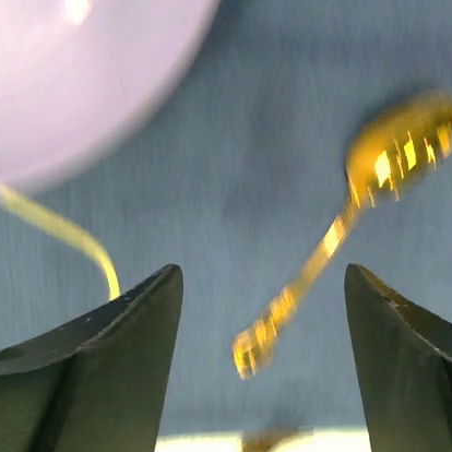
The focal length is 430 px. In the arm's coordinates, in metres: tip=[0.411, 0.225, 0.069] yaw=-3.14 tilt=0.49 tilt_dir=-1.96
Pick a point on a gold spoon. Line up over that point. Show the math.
Gold spoon: pixel (382, 170)
Spot straight below the gripper: (242, 215)
Error right in the picture ≈ 0.057 m
Error up in the picture ≈ 0.023 m
Picture right, in the arm's axes = (cos(yaw), sin(yaw)) = (cos(-3.14), sin(-3.14)) = (-1.000, -0.002)
Picture up, in the arm's axes = (-sin(yaw), cos(yaw)) = (0.002, -1.000)
Move = error right × picture right + error up × picture up = 0.057 × (-1.000, -0.002) + 0.023 × (0.002, -1.000) = (-0.057, -0.023) m
Target = tip + move = (0.411, 0.225) + (-0.057, -0.023) = (0.354, 0.202) m
Length of the move = √((-0.057)² + (-0.023)²) = 0.061 m
Lined up before the move (within 0.02 m)? 0.061 ≥ 0.02, so no
